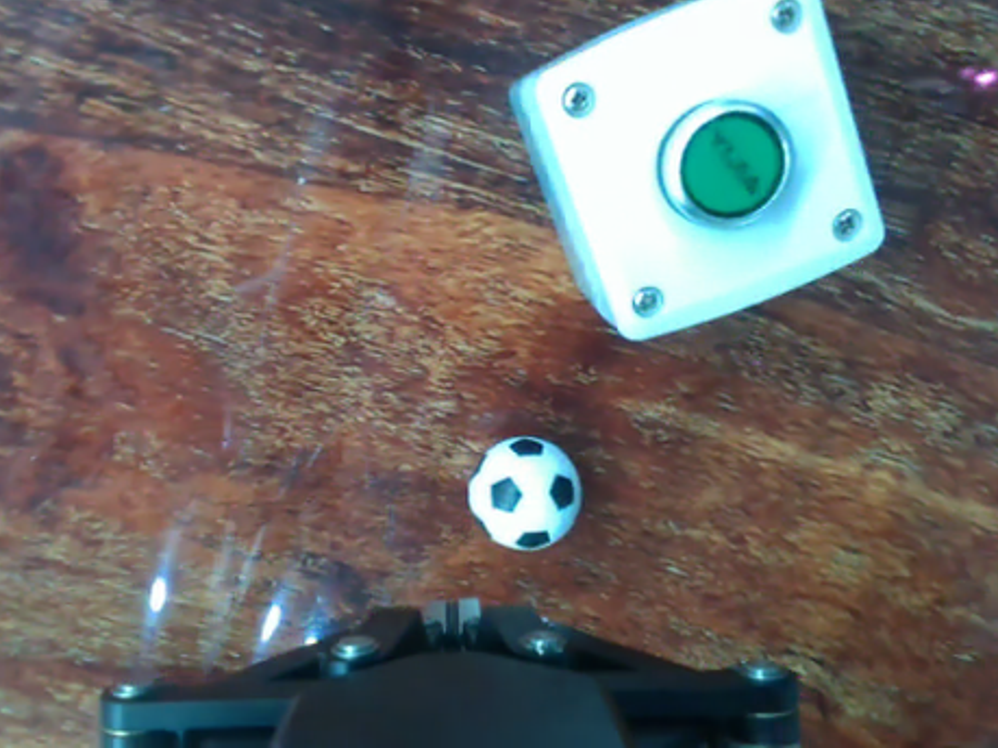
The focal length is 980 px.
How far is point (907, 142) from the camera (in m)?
0.31
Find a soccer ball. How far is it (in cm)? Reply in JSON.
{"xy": [527, 485], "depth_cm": 30.0}
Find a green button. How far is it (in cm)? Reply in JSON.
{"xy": [733, 164], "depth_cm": 22.6}
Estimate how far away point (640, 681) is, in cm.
12.5
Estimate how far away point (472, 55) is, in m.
0.30
